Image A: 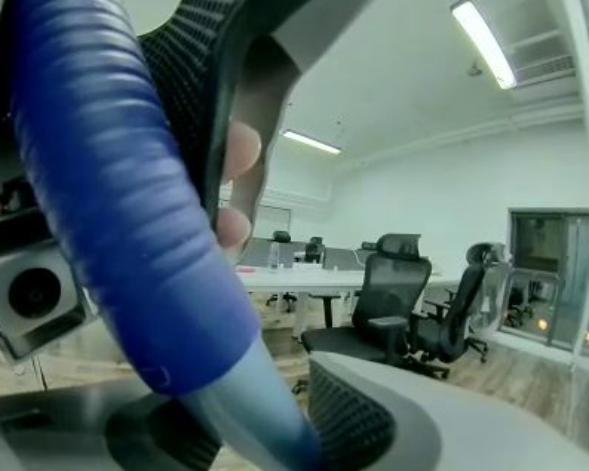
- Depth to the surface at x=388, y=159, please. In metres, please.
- about 4.81 metres
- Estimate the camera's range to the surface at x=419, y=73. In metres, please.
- about 2.84 metres
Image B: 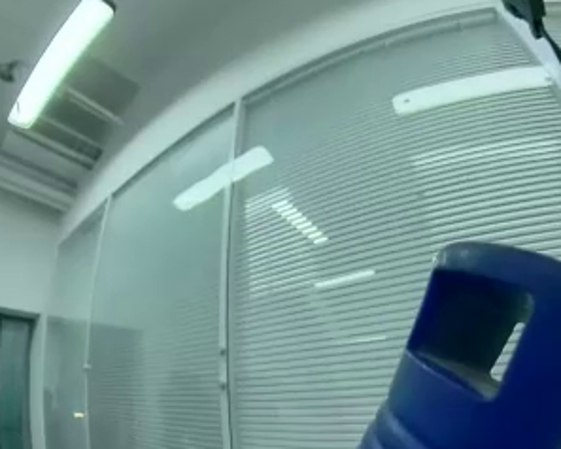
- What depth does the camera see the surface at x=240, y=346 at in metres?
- about 0.98 metres
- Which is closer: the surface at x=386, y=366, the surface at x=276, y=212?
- the surface at x=386, y=366
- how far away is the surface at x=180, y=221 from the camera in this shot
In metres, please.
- about 1.53 metres
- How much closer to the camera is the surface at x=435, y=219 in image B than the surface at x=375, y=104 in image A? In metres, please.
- 3.06 metres
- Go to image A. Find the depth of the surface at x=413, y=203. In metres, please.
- about 4.26 metres
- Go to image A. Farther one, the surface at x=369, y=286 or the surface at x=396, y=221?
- the surface at x=396, y=221
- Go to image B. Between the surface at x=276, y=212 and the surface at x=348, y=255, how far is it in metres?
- about 0.38 metres
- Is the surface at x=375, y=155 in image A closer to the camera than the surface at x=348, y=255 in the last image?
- no
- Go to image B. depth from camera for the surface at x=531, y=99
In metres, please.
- about 0.80 metres
